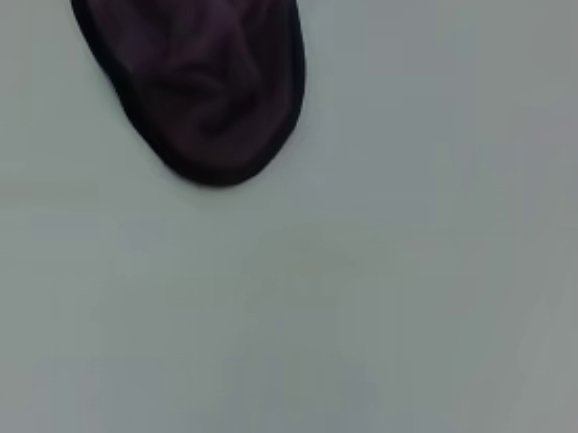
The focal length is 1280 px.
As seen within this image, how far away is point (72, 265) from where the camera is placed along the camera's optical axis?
544 mm

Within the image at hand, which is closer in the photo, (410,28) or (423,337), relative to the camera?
(423,337)

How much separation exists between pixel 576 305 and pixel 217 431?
171mm

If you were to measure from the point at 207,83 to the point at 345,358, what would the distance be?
0.463 ft

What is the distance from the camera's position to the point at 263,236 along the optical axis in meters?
0.568

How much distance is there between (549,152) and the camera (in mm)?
619

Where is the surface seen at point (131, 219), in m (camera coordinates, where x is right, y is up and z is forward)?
(-0.069, -0.001, 0.562)

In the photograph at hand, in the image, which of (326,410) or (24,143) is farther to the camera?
(24,143)

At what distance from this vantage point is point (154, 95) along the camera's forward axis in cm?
58.7

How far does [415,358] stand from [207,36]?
0.566 feet

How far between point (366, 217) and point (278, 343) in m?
0.079

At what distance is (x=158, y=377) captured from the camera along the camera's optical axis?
522mm

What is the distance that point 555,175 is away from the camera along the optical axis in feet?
2.005

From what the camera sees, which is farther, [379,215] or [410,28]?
[410,28]

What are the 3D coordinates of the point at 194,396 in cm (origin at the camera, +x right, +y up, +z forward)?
(-3.8, -7.4, 51.9)

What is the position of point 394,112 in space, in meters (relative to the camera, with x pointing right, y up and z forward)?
(0.049, 0.049, 0.618)

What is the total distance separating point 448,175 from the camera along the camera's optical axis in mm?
602

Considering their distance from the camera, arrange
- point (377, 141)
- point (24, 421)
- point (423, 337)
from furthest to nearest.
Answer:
1. point (377, 141)
2. point (423, 337)
3. point (24, 421)

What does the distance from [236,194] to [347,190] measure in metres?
0.051

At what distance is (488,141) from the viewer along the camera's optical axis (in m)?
0.617

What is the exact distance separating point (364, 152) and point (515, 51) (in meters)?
0.103

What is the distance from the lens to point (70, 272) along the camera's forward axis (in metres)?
0.542

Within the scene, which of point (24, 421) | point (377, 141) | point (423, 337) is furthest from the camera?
point (377, 141)
